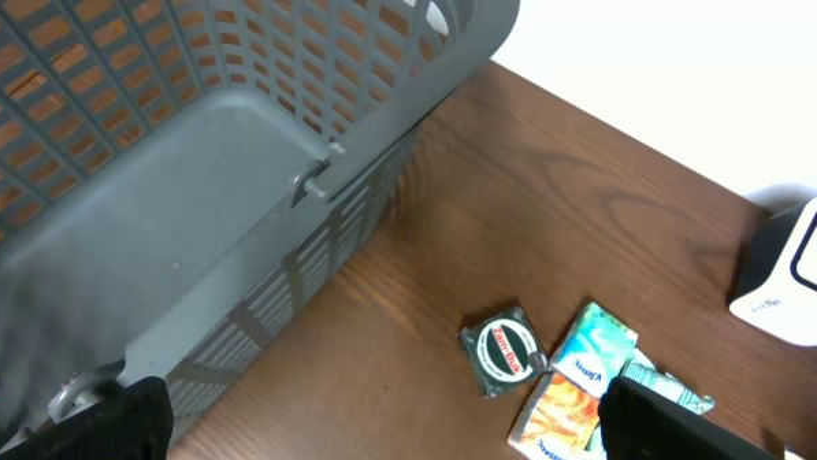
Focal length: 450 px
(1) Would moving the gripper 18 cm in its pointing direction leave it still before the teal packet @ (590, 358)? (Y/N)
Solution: Y
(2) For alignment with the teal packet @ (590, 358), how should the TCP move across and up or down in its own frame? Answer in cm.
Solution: right by 18.6 cm, down by 19.2 cm
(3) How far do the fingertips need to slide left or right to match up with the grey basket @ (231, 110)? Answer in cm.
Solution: left by 16.0 cm
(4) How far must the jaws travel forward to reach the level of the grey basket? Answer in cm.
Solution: 41.2 cm
